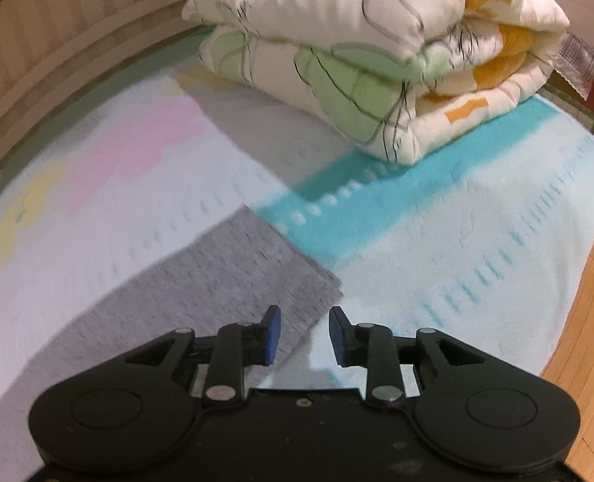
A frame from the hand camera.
Determine whether the surface at column 337, row 282 or the surface at column 130, row 211 is closer to the camera. Use a full sentence. Answer: The surface at column 337, row 282 and the surface at column 130, row 211 differ in depth, and the closer of them is the surface at column 337, row 282.
i need the depth for the surface at column 336, row 454
Roughly is fine. Use a full sentence. Answer: From the look of it, the surface at column 336, row 454 is 4 cm from the camera.
Estimate how far from the lens the surface at column 318, row 343 is. Roughly is fine. Use a full sentence. Answer: Measured from the camera, the surface at column 318, row 343 is 19 cm away.
what's the real distance the surface at column 130, row 211 to the surface at column 318, row 343
Roughly is fine. Use a full sentence. Answer: The actual distance between the surface at column 130, row 211 and the surface at column 318, row 343 is close to 27 cm.
Quick check: how far is the surface at column 336, row 454 from the surface at column 313, row 326? Roughly is fine. Use a full sentence. Answer: The segment joining the surface at column 336, row 454 and the surface at column 313, row 326 has a length of 16 cm.
Estimate depth: the surface at column 308, row 341. Roughly is fine. Use a full sentence. Answer: Relative to the camera, the surface at column 308, row 341 sits at a depth of 19 cm.
What is the distance between the camera and the surface at column 232, row 289? Roughly is fine. Use a full sentence. Answer: The depth of the surface at column 232, row 289 is 21 cm.
